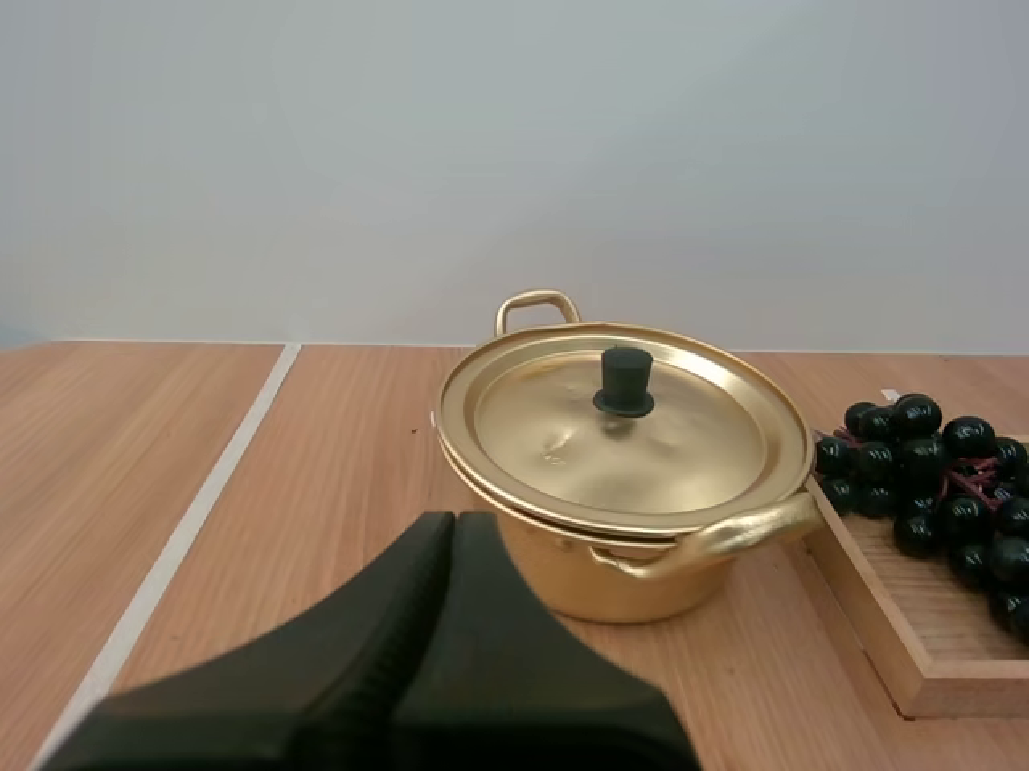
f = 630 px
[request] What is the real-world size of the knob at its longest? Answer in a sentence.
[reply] It's 1.2 inches long.
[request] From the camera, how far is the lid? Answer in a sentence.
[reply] The lid sits about 10.9 inches away.
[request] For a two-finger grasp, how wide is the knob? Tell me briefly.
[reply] Around 0.8 inches, I'd say.
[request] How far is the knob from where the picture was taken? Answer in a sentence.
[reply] It's roughly 10.9 inches from the lens.
